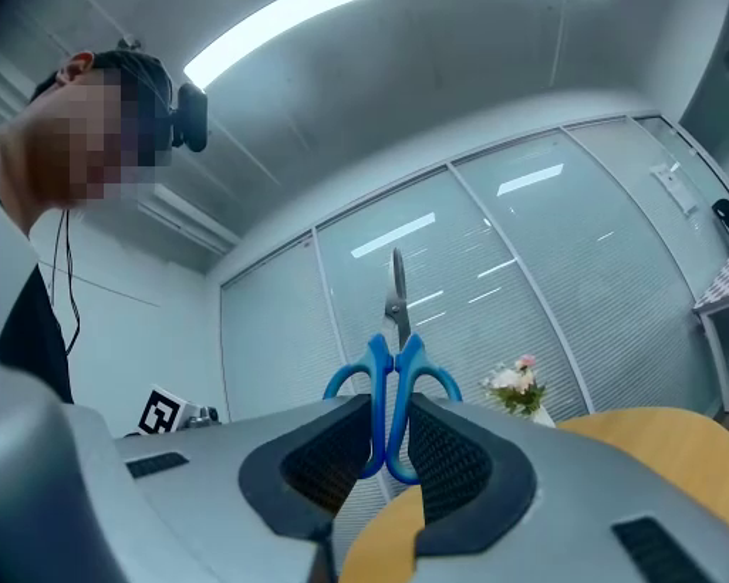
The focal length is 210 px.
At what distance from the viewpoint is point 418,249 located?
121.6 centimetres

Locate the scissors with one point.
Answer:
(392,374)

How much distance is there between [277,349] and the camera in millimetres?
1378

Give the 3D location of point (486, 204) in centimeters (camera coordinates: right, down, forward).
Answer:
(73.7, -54.0, 112.7)

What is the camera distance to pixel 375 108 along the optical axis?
1.798m

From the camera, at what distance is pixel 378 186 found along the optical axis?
1.472 metres

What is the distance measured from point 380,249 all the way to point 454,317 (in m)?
0.610

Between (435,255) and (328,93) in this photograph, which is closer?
(435,255)

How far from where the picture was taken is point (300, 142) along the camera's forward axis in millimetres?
1894

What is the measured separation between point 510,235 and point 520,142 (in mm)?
875

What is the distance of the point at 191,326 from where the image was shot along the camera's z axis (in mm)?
1617

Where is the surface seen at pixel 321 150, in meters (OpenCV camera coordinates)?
(-0.444, -1.382, 1.883)

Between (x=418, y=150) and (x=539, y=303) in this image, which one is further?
(x=418, y=150)

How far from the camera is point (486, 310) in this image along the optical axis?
96.9 cm

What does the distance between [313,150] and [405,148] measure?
39.04 inches

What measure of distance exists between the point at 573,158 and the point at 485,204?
854mm

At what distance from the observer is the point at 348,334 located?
1.228 m

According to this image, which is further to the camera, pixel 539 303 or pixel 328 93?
pixel 328 93
